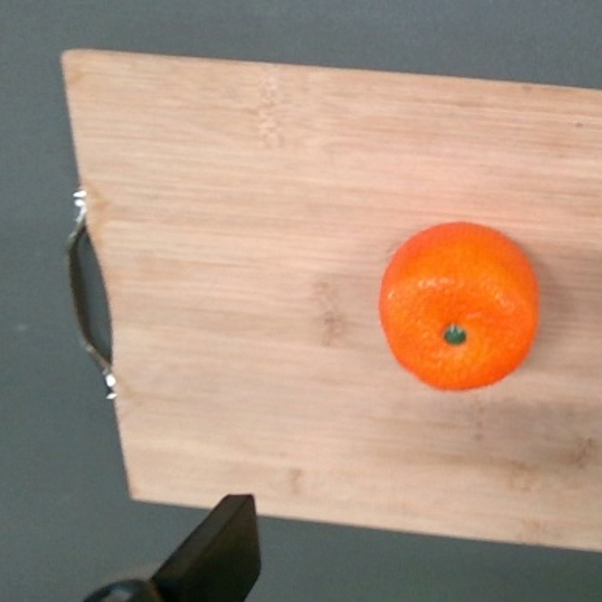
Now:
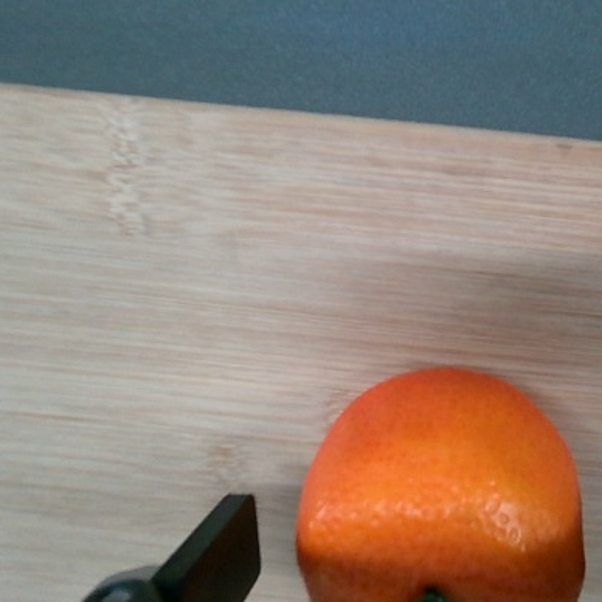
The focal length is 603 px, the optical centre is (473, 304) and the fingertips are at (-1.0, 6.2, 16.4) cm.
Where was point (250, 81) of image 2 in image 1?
[338, 51]
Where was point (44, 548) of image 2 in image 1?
[210, 352]
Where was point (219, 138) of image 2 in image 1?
[325, 87]
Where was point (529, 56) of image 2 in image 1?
[507, 34]
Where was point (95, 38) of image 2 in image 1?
[246, 27]
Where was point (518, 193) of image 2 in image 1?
[501, 116]
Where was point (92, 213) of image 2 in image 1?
[248, 134]
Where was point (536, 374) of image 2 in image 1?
[513, 229]
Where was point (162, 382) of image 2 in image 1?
[286, 240]
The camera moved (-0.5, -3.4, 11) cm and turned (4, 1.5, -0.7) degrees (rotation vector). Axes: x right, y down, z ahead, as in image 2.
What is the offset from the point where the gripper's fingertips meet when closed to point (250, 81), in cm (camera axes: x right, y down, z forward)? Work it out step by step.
Same point in image 1: (338, 51)
Lens distortion: small
Corrected for the turn = (338, 51) rotated by (-4, -1.5, 0.7) degrees = (328, 96)
Disparity in x = 328 - 250 = 78 px
Pixels from centre = 328 - 473 = -145 px
Depth = (focal length · move right - pixels from centre · move ahead) / disparity = (603 · (-0.5) - (-145) · 11) / 78 = (-301.5 - (-1595)) / 78 = 1293.5 / 78 = 16.6 cm
Right of the camera = (x - centre x) · depth / focal length = (250 - 473) · 16.6 / 603 = -6.1 cm
Down from the camera = (y - centre y) · depth / focal length = (81 - 304) · 16.6 / 603 = -6.1 cm
Offset = (right, down, depth) - fingertips = (-6.1, -6.1, 16.6) - (-1.0, 6.2, 16.4) = (-5.1, -12.3, 0.2) cm
Between the fingers? no
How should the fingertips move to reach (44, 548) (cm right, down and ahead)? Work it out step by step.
Same point in image 1: (210, 352)
Lens distortion: small
Corrected for the turn = (210, 352) rotated by (-4, -1.5, 0.7) degrees = (188, 392)
Disparity in y = 392 - 548 = -156 px
Pixels from centre = 392 - 304 = 88 px
Depth = (focal length · move down - pixels from centre · move ahead) / disparity = (603 · (-3.4) - 88 · 11) / (-156) = (-2050.2 - 968) / (-156) = -3018.2 / (-156) = 19.3 cm
Right of the camera ≈ -13.9 cm
Down from the camera ≈ 7.9 cm
Offset = (right, down, depth) - fingertips = (-13.9, 7.9, 19.3) - (-1.0, 6.2, 16.4) = (-12.9, 1.7, 2.9) cm
Between the fingers? no
